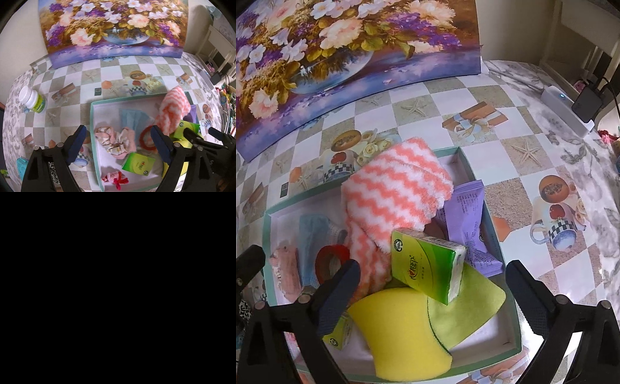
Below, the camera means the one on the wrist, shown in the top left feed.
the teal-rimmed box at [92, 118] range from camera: 19.8 cm
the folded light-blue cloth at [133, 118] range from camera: 19.8 cm
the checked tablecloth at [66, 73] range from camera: 29.6 cm
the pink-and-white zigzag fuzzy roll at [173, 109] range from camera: 16.6 cm
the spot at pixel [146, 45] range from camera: 30.5 cm
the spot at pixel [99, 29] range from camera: 24.4 cm
